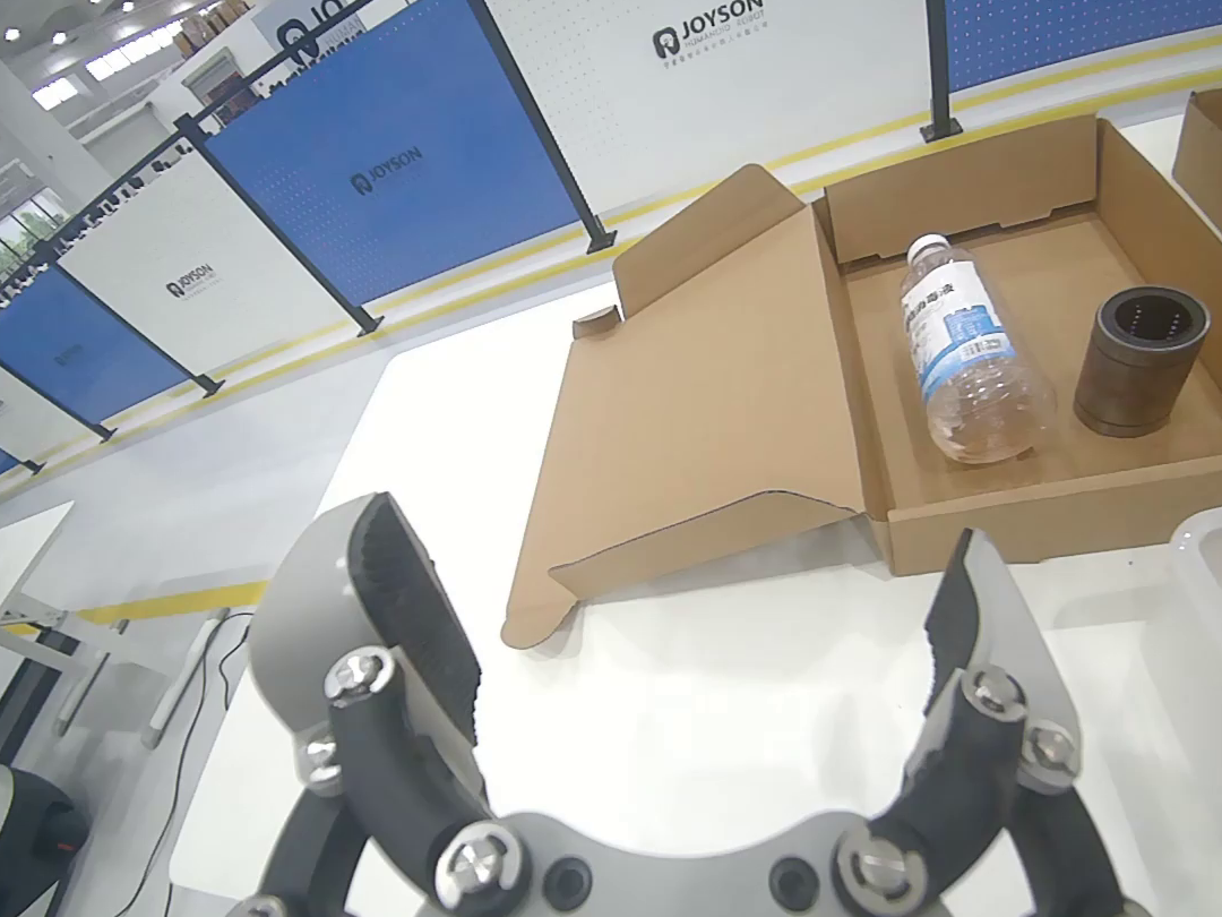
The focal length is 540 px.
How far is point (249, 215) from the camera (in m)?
2.591
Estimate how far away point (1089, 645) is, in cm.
26.0
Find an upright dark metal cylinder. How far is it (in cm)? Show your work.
Location: (1139, 359)
Endpoints: (1122, 437), (1161, 286)
Apparent size = √((1161 − 1122)² + (437 − 286)²) = 156 px
Actual size ≈ 8.3 cm
Depth = focal length × actual size ÷ apparent size = 540 × 8.3 ÷ 156 = 28.7 cm
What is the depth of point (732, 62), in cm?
193.4
